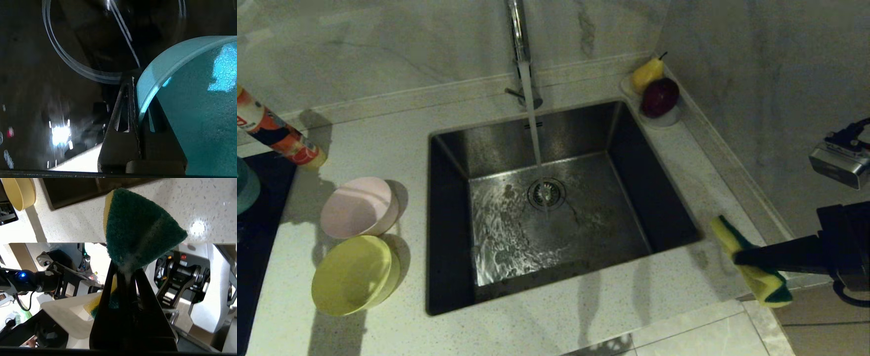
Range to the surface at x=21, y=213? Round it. Roughly 61 cm
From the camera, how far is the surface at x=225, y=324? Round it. Roughly 111 cm
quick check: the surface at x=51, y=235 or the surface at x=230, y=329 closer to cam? The surface at x=51, y=235
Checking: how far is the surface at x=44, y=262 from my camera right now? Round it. Roughly 229 cm
